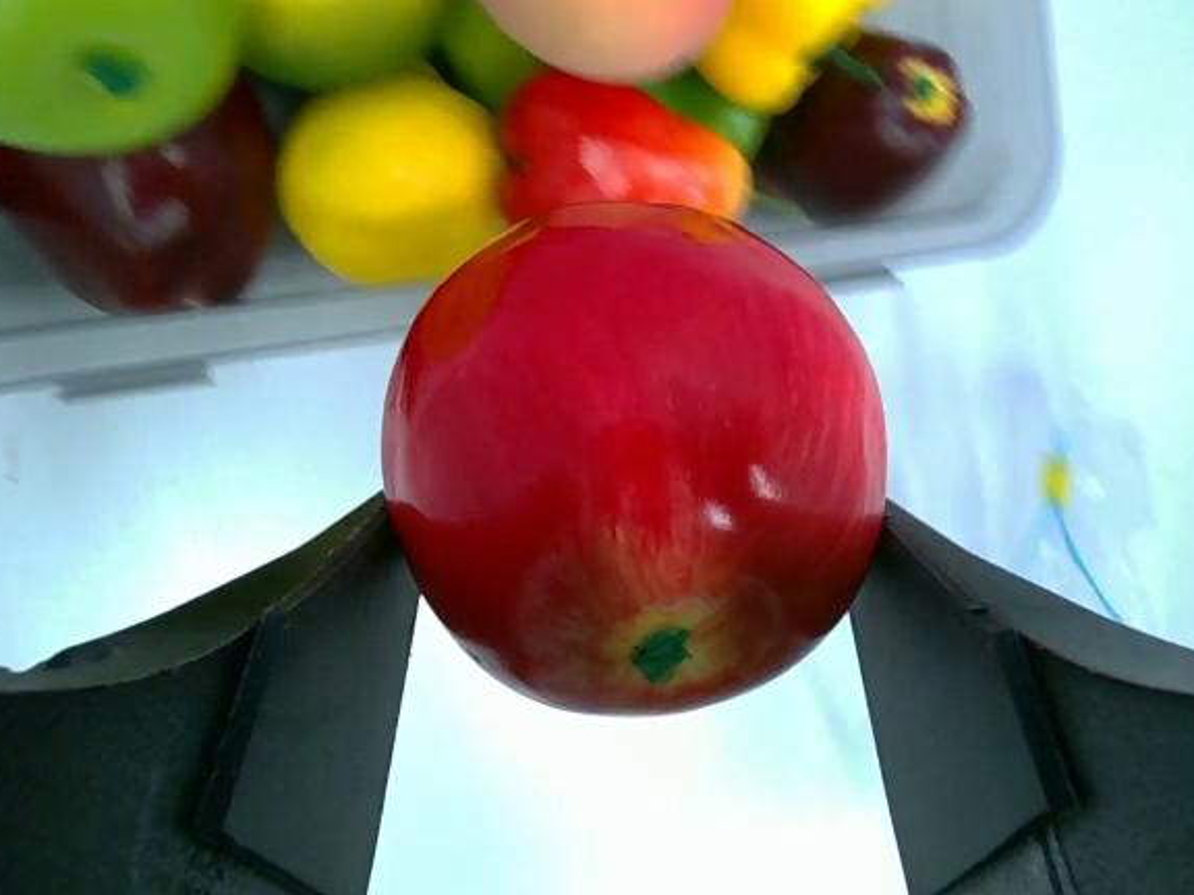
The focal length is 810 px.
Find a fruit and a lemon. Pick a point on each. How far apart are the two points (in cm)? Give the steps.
Fruit: pixel (633, 427), depth: about 9.7 cm
Lemon: pixel (388, 175), depth: about 24.6 cm
Gap across the image: about 10.7 cm
Depth gap = 24.6 - 9.7 = 14.9 cm
Distance = sqrt(gap across the image^2 + depth gap^2) = sqrt(10.7^2 + 14.9^2) = 18.3 cm
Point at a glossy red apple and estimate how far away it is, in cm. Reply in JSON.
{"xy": [162, 226], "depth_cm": 22.5}
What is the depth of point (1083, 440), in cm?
42.8
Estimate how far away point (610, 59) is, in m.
0.220
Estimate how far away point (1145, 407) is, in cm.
44.2
